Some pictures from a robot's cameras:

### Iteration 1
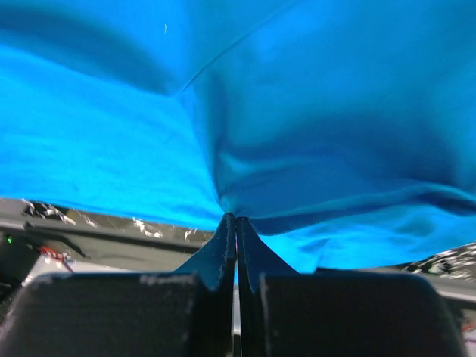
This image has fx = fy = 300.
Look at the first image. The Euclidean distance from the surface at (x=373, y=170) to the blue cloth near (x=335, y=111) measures 5.3 cm.

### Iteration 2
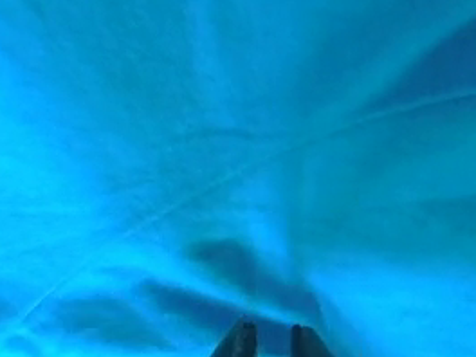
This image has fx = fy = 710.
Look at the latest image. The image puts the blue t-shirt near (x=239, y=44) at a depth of 11.0 cm.
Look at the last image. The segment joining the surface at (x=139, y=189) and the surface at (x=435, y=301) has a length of 6.7 cm.

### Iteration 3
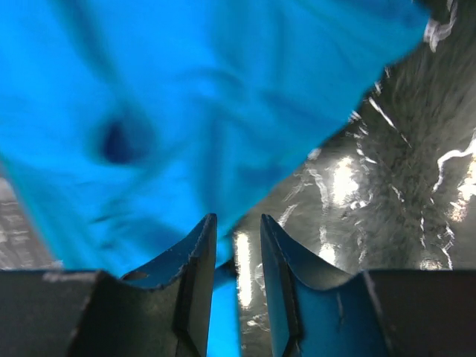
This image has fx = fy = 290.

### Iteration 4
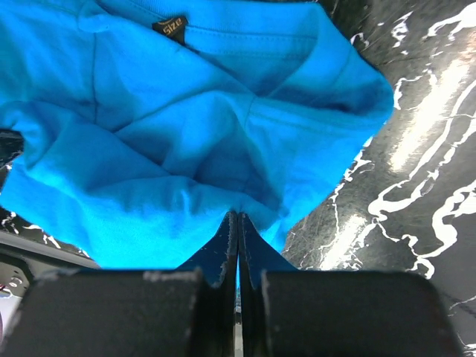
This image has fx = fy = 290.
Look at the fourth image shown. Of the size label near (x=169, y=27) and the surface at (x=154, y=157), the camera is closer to the size label near (x=169, y=27).
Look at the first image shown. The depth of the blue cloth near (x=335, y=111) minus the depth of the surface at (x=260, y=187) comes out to -5.6 cm.
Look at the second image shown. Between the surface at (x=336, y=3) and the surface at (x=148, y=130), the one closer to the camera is the surface at (x=336, y=3).
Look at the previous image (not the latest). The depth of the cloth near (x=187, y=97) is 16.2 cm.
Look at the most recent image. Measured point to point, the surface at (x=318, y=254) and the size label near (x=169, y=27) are 19.0 cm apart.
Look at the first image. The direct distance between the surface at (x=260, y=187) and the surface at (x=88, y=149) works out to 14.2 cm.
